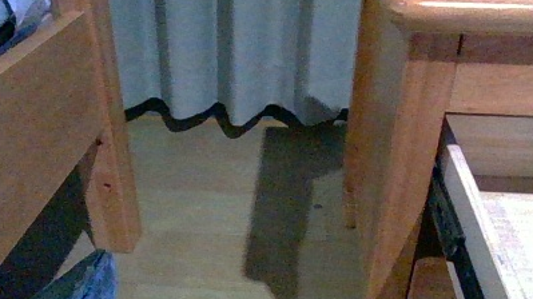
my fingertips and the plain wooden furniture leg @ (413, 67), less than 58cm apart?
Options: Yes | No
Yes
